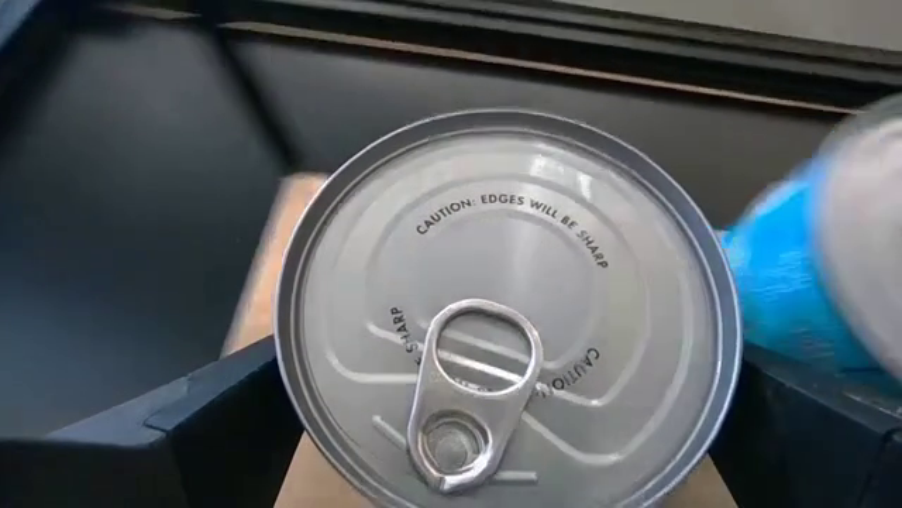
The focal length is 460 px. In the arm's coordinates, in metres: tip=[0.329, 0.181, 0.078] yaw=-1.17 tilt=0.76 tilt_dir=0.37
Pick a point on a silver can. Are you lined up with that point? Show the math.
Silver can: at (509, 339)
Where the gripper would land if lowered straight down: (497, 337)
Offset right in the image ≈ -0.001 m
Offset up in the image ≈ -0.007 m
Image right, in the arm's axes = (cos(yaw), sin(yaw)) = (cos(-1.17), sin(-1.17)) = (0.390, -0.921)
Image up, in the arm's axes = (-sin(yaw), cos(yaw)) = (0.921, 0.390)
Move = offset right × image right + offset up × image up = -0.001 × (0.390, -0.921) + (-0.007) × (0.921, 0.390) = (-0.007, -0.002) m
Goal = tip + move = (0.329, 0.181) + (-0.007, -0.002) = (0.322, 0.179) m
Length of the move = √((-0.007)² + (-0.002)²) = 0.007 m
Lined up (within 0.02 m)? 0.007 < 0.02, so yes
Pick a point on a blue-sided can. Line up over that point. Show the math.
Blue-sided can: at (812, 244)
Where the gripper would land if lowered straight down: (497, 337)
Offset right in the image ≈ 0.060 m
Offset up in the image ≈ 0.011 m
Image right, in the arm's axes = (cos(yaw), sin(yaw)) = (cos(-1.17), sin(-1.17)) = (0.390, -0.921)
Image up, in the arm's axes = (-sin(yaw), cos(yaw)) = (0.921, 0.390)
Move = offset right × image right + offset up × image up = 0.060 × (0.390, -0.921) + 0.011 × (0.921, 0.390) = (0.034, -0.051) m
Goal = tip + move = (0.329, 0.181) + (0.034, -0.051) = (0.363, 0.130) m
Length of the move = √(0.034² + (-0.051)²) = 0.061 m
Lined up already (within 0.02 m)? 0.061 ≥ 0.02, so no
